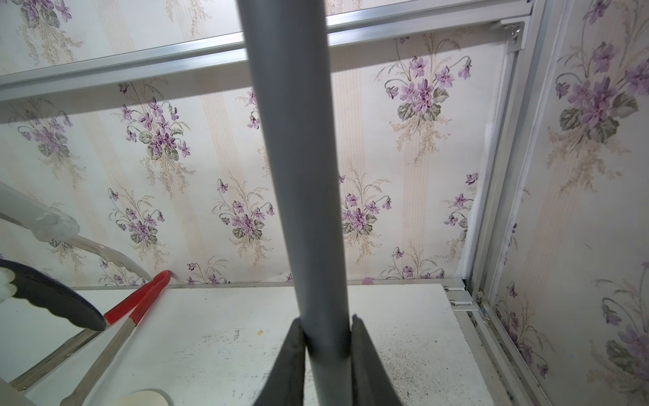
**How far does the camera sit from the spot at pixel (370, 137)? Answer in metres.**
0.37 metres.

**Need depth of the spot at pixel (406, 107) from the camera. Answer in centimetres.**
35 centimetres.

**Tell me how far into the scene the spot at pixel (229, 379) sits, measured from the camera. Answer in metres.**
0.32 metres.

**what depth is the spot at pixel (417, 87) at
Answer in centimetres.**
33 centimetres.

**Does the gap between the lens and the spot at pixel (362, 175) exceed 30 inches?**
No.

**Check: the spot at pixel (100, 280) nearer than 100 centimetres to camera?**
Yes.

